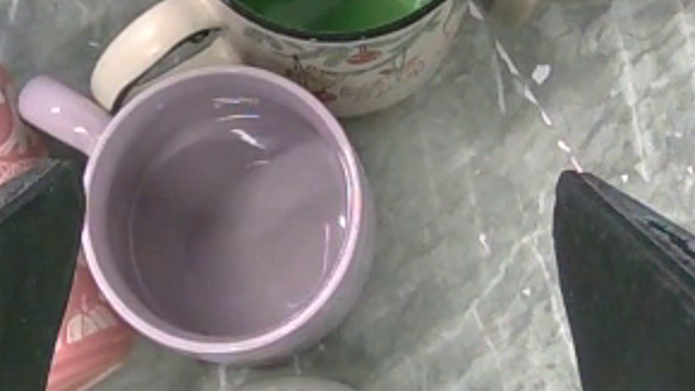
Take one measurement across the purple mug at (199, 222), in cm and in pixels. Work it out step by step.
Real span ≈ 9.2 cm
Opposite edges: (191, 73), (207, 358)
Span in pixels = sqrt((207 - 191)^2 + (358 - 73)^2) = 285 px
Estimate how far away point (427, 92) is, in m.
0.390
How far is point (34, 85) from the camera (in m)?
0.320
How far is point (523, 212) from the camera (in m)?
0.376
